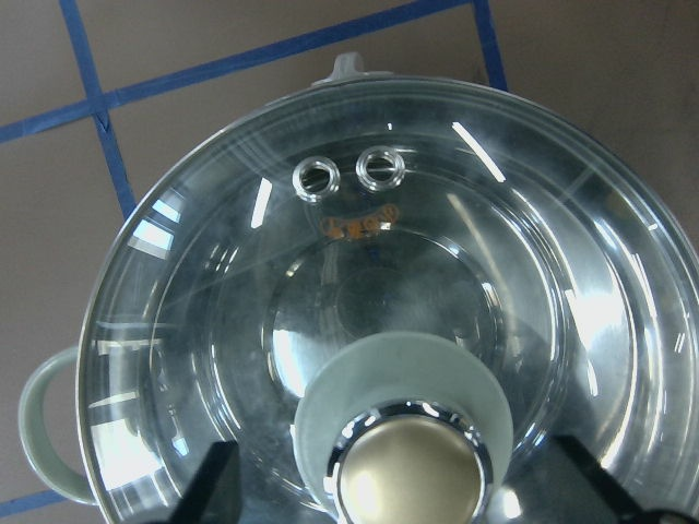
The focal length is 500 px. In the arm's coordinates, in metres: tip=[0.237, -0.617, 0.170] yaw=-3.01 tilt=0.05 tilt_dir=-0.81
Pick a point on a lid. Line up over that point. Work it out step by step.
Lid: pixel (569, 292)
Spot straight below the gripper: (390, 448)
Error right in the image ≈ 0.085 m
Error up in the image ≈ 0.040 m
Image right, in the arm's axes = (cos(yaw), sin(yaw)) = (cos(-3.01), sin(-3.01)) = (-0.991, -0.131)
Image up, in the arm's axes = (-sin(yaw), cos(yaw)) = (0.131, -0.991)
Move = error right * image right + error up * image up = 0.085 * (-0.991, -0.131) + 0.040 * (0.131, -0.991) = (-0.079, -0.051) m
Goal = tip + move = (0.237, -0.617) + (-0.079, -0.051) = (0.158, -0.668) m
Length of the move = sqrt((-0.079)^2 + (-0.051)^2) = 0.094 m
Lined up already (within 0.02 m)? 0.094 >= 0.02, so no
